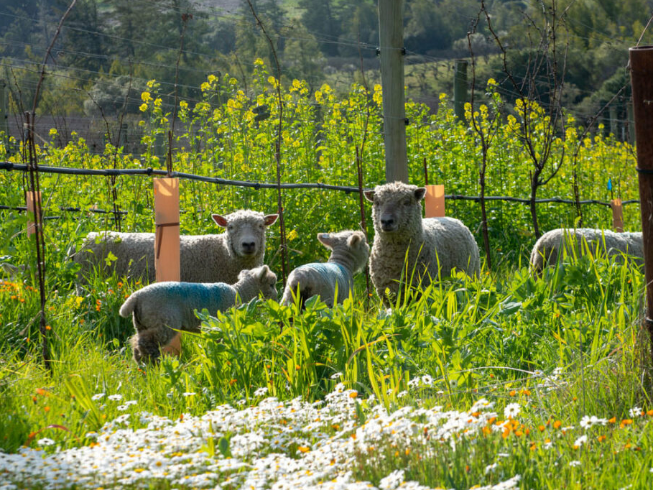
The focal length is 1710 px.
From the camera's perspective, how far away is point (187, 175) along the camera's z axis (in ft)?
42.4

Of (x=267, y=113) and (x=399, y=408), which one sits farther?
(x=267, y=113)

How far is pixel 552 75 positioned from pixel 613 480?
24.6 ft

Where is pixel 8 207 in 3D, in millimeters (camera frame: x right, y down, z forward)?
(-2495, -291, 13431)

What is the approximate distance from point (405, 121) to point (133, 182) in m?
2.89

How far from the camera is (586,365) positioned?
25.7ft

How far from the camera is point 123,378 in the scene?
30.7 ft

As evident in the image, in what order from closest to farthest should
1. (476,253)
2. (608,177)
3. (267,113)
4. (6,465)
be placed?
(6,465) < (476,253) < (267,113) < (608,177)

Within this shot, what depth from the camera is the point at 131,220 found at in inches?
646

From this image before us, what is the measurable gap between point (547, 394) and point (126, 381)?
2.42 m

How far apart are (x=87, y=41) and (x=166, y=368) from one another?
233 feet

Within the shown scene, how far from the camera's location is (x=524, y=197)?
22496 millimetres

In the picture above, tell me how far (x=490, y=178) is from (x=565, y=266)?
38.6ft

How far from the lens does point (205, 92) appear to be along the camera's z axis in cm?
1996

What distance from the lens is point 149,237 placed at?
49.5 feet

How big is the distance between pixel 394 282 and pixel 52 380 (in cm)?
519

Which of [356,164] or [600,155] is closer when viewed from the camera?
[356,164]

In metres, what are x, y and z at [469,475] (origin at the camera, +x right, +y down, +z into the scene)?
(0.51, 0.82, 6.12)

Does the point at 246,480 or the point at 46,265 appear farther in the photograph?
the point at 46,265

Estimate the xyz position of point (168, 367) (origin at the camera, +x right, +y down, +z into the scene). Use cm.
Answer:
(-81, 63, 880)

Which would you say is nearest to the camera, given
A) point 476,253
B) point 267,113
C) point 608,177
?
point 476,253

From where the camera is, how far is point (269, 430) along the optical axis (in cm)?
699

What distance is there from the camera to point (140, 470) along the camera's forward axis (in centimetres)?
574
